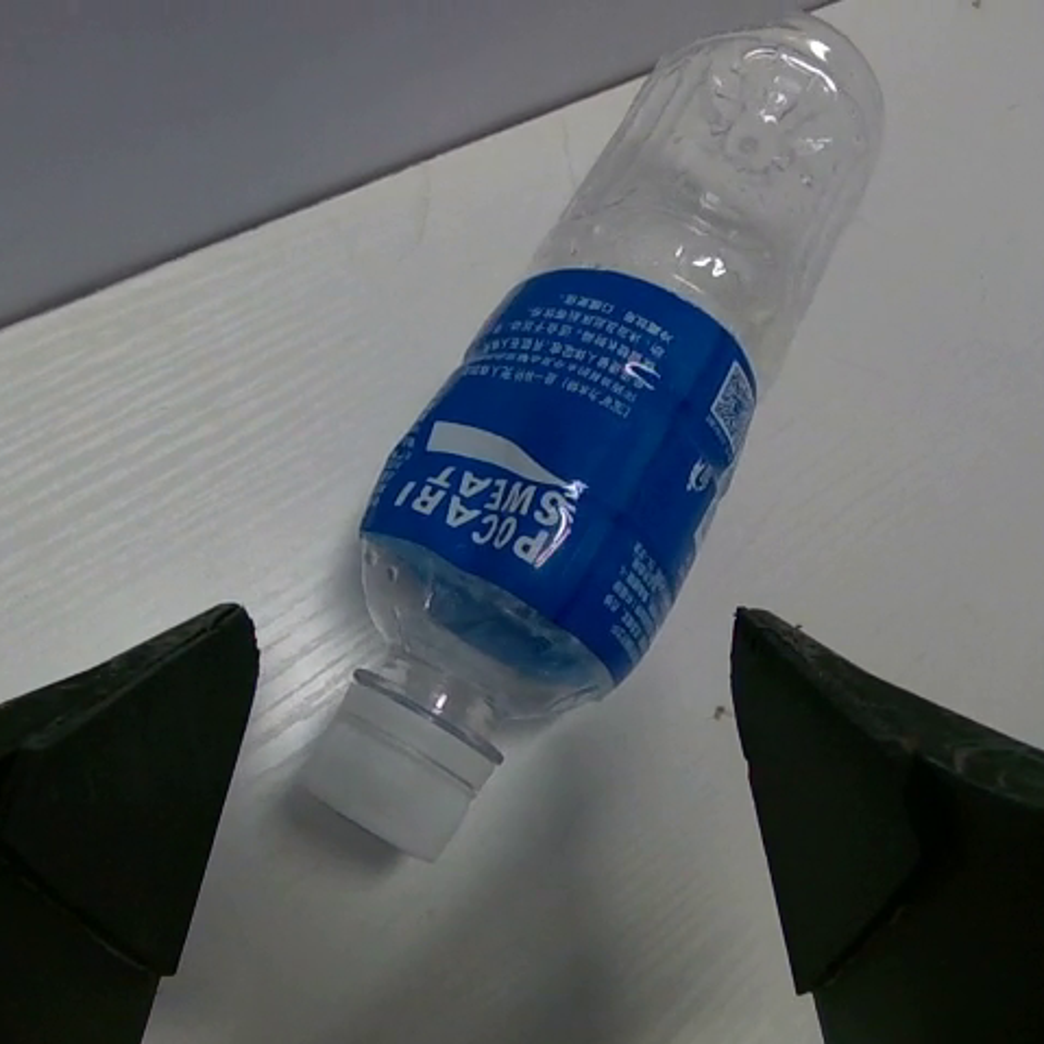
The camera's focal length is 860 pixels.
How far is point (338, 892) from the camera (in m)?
0.175
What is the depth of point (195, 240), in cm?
20.6
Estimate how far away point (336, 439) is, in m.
0.203
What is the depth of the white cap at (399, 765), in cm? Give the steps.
Actual span: about 2.6 cm
Edge pixels: (363, 827), (430, 715)
Span in pixels = sqrt((430 - 363)^2 + (827 - 715)^2) = 131 px
Distance = focal length * actual span / span in pixels = 860 * 2.6 / 131 = 17.1 cm
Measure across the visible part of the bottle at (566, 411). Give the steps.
Actual span: about 5.8 cm
Edge pixels: (464, 356), (723, 496)
Span in pixels = sqrt((723 - 464)^2 + (496 - 356)^2) = 294 px
